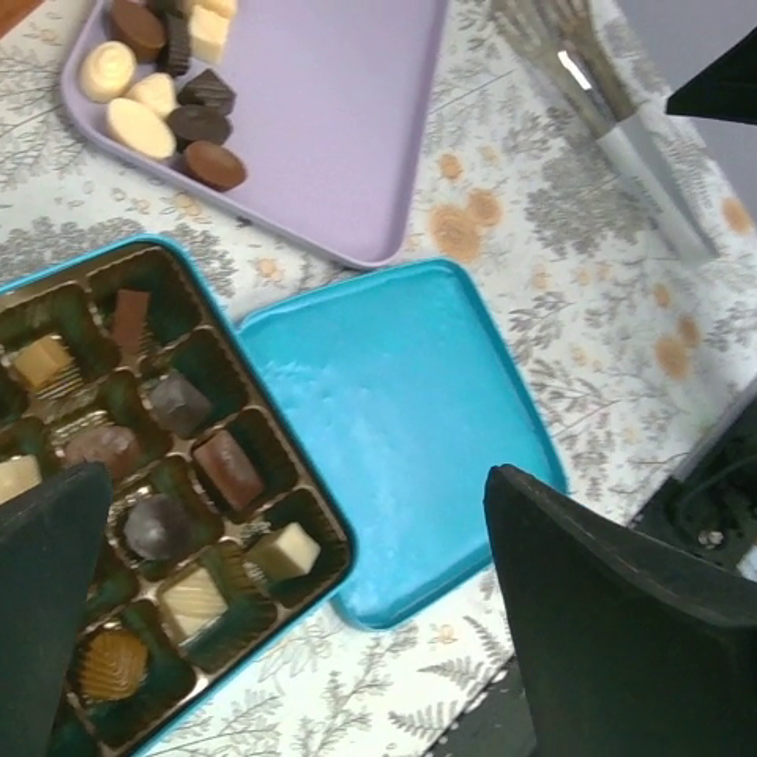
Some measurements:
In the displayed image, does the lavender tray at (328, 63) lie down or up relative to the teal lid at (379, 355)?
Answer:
up
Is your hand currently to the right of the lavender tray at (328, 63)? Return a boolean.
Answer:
false
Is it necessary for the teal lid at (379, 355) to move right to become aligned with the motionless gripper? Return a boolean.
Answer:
false
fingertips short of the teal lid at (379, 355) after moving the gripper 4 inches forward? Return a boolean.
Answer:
true
